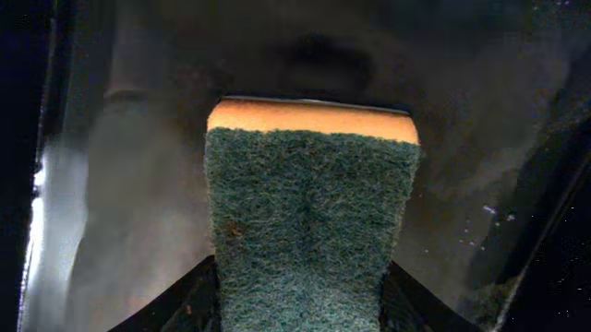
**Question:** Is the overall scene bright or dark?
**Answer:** Dark

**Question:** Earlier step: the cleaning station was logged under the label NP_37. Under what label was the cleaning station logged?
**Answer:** NP_37

**Question:** which one is more distant the sponge located at [309, 203] or the spot at pixel [95, 171]
**Answer:** The spot at pixel [95, 171].

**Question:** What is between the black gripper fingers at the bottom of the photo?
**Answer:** A sponge with a green scouring side

**Question:** 0.2 m — is the spot at pixel [414, 247] closer than that to the camera? Reply YES or NO.
**Answer:** YES.

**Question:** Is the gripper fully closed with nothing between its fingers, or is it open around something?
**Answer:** Open around something

